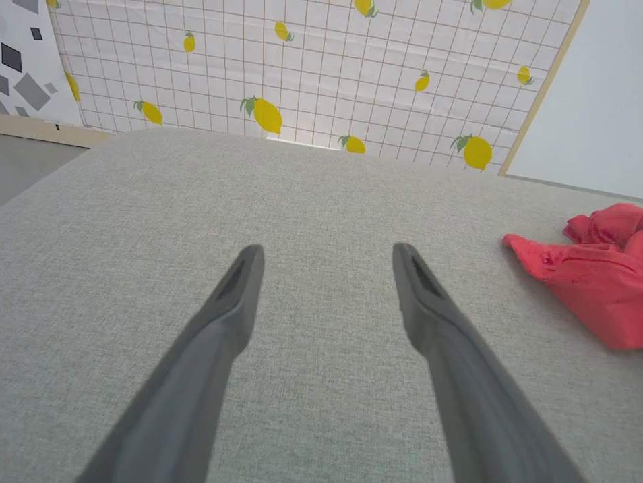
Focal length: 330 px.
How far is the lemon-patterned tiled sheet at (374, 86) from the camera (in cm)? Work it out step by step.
Physical size ≈ 124.3 cm
Opposite edges: (73, 86), (540, 86)
Apparent size = 540 - 73 = 467 px
Distance = focal length * physical size / apparent size = 330 * 124.3 / 467 = 87.8 cm
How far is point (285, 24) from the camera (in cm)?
76.5
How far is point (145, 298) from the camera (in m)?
0.208
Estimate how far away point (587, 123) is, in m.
0.970
